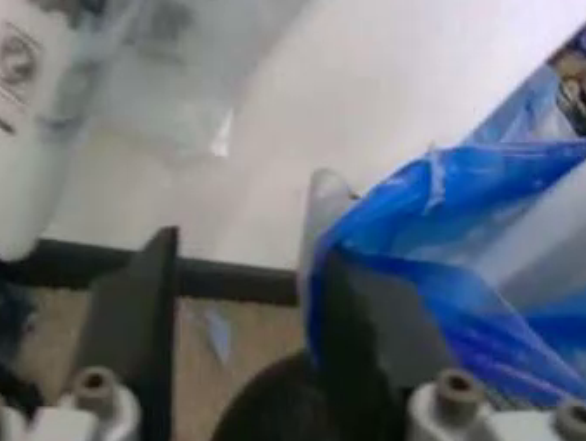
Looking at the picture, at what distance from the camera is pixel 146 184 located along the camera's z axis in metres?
0.472

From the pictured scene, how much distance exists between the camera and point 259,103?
0.468 meters

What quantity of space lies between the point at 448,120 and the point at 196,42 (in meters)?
0.363

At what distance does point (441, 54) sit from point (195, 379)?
33.6 cm

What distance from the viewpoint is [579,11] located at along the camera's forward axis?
0.604m

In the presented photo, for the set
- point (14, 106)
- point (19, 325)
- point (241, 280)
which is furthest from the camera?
point (241, 280)

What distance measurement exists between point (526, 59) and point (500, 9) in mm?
103

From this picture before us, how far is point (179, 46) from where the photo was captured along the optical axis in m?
0.344

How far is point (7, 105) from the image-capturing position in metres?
0.206

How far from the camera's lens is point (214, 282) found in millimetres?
640

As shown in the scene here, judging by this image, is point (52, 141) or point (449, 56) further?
point (449, 56)

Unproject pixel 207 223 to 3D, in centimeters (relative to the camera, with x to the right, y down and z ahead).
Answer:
(-8.7, 0.2, 55.9)

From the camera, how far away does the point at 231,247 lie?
2.020ft

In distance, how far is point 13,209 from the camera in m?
0.222

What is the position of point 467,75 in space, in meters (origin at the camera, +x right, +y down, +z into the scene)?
(0.165, -0.104, 0.591)

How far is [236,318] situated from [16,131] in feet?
1.586

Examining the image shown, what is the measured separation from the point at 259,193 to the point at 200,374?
161mm

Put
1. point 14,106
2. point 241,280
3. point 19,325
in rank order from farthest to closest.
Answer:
point 241,280 → point 19,325 → point 14,106

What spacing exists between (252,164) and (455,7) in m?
0.194

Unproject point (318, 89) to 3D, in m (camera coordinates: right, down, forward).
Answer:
(0.019, -0.082, 0.493)

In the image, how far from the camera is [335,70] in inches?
19.18

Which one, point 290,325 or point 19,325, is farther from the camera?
point 290,325

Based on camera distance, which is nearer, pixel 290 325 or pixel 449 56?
pixel 449 56
